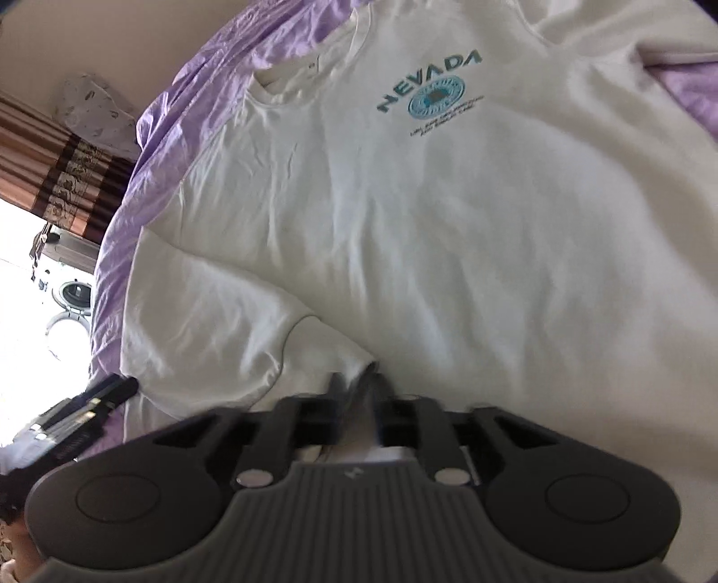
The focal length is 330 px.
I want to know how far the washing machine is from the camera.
1649 millimetres

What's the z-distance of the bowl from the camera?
no bowl in this image

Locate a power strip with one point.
no power strip in this image

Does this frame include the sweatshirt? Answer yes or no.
yes

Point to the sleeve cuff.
(355, 359)

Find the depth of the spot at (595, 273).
105 millimetres

